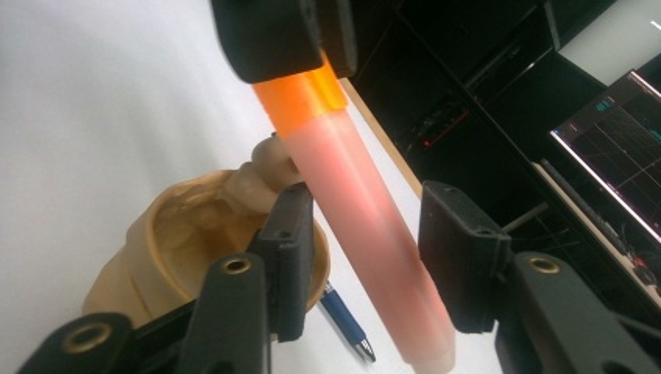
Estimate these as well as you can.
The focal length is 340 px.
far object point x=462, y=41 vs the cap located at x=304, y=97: point x=462, y=41
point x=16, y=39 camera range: 20.4 centimetres
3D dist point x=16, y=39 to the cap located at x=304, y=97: 22.3 centimetres
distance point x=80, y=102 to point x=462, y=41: 149.3 centimetres
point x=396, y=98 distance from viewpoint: 153.5 centimetres
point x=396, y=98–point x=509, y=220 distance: 89.6 centimetres
